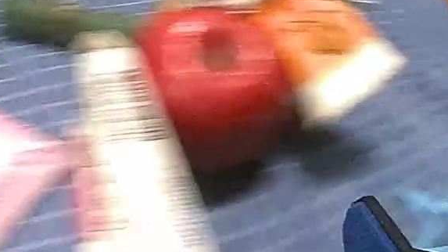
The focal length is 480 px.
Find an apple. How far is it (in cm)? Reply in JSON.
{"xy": [225, 91], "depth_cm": 19.4}
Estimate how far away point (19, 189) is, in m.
0.200
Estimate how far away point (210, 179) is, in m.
0.225
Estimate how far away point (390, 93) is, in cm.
28.4
